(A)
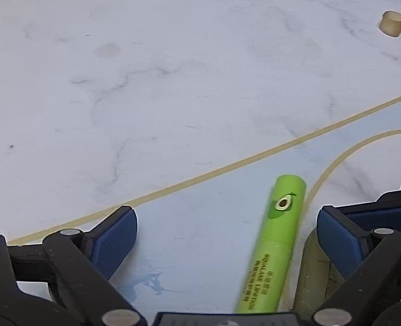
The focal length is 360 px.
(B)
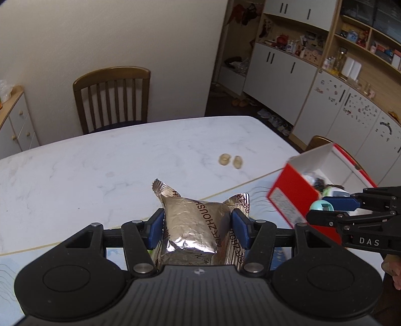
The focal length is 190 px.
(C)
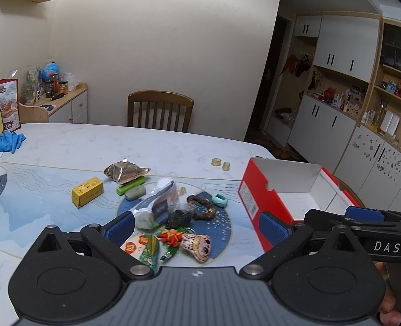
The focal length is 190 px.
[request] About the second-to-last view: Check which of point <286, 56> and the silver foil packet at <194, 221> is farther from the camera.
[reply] The more distant is point <286, 56>.
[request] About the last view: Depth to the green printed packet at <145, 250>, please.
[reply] It's roughly 270 mm from the lens.
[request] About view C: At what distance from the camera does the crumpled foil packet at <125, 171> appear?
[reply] 429 mm.
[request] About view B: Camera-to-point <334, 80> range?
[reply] 1453 mm from the camera.
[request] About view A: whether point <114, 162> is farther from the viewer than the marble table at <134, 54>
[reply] No.
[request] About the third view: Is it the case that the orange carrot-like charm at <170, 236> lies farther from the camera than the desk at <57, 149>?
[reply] No.
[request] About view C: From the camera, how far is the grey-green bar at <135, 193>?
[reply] I'd estimate 412 mm.
